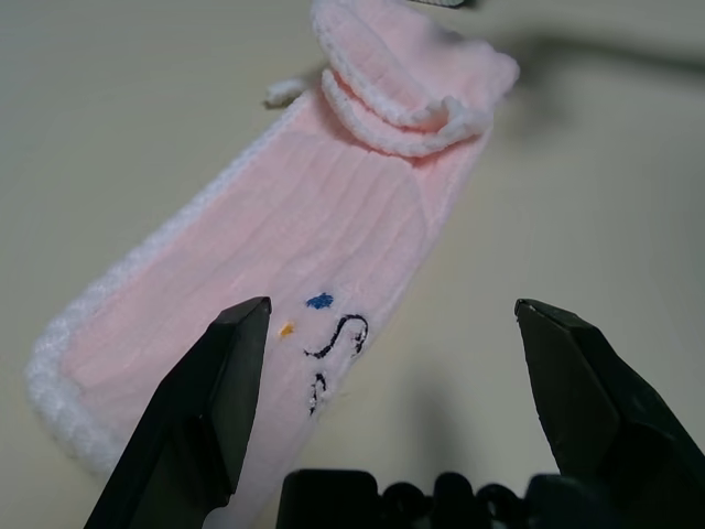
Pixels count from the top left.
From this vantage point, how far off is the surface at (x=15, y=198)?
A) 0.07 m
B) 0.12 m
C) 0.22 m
C
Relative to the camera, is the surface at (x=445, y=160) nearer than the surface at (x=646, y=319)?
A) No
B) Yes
A
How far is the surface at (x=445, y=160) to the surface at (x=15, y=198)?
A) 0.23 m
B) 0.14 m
A
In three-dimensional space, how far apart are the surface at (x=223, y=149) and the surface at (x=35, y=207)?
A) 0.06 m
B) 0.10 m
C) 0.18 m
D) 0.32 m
B
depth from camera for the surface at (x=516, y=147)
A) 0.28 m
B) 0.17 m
A
